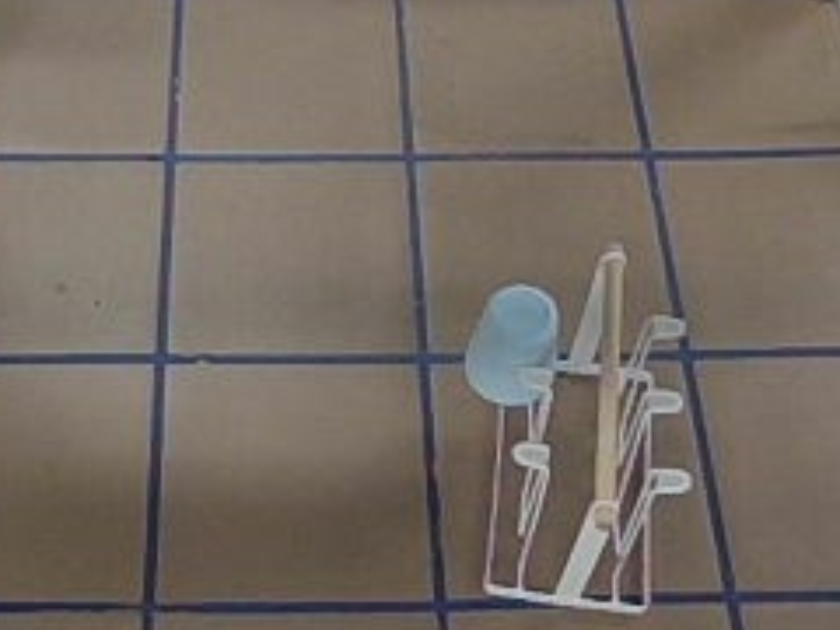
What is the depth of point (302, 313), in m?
1.209
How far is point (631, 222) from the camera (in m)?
1.259
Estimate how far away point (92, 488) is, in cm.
111.8
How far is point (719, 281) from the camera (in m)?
1.219
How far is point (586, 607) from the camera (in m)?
1.057
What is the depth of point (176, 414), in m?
1.153
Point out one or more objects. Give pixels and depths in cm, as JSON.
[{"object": "white wire cup rack", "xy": [575, 467], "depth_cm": 111.4}]
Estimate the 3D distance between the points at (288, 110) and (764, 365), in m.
0.534
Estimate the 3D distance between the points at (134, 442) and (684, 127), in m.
0.647
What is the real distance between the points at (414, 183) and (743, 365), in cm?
35.9
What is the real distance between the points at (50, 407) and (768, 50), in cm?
84.1
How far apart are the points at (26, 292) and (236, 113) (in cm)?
29.6
